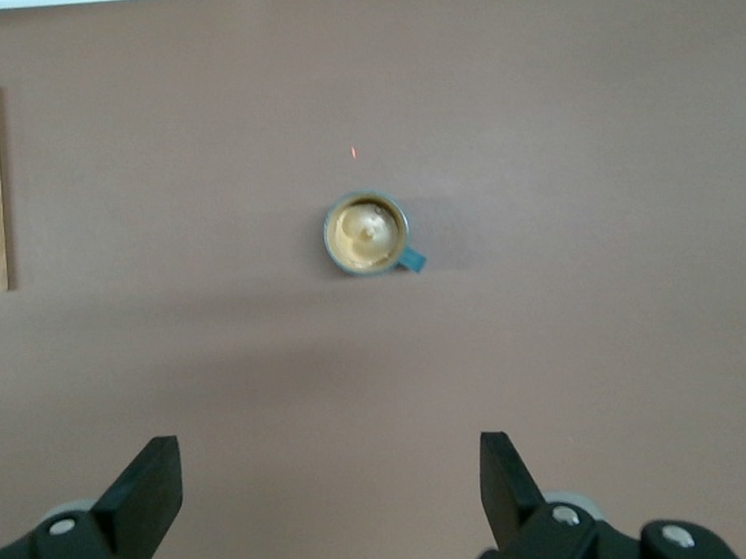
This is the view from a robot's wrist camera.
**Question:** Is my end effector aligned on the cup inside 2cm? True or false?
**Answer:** False

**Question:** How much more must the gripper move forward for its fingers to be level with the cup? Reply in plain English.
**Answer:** The cup: 42.8cm.

